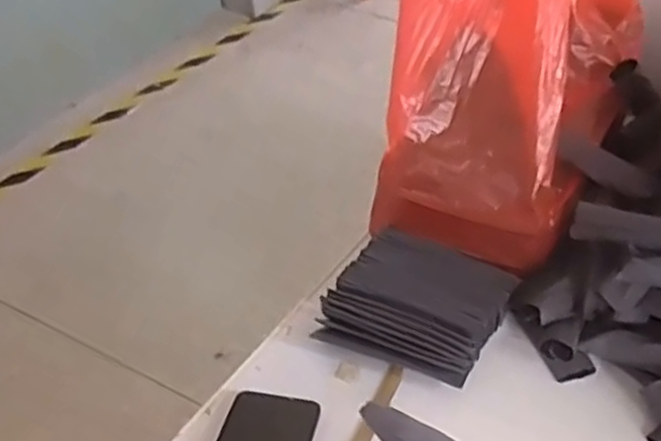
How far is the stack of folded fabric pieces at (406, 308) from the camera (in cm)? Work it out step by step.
Edge pixels: (340, 273), (493, 333)
Physical span ≈ 16.1 cm
Span in pixels = sqrt((493 - 340)^2 + (333 - 273)^2) = 164 px
Focal length ≈ 750 px
Depth = focal length * physical span / span in pixels = 750 * 16.1 / 164 = 73.6 cm
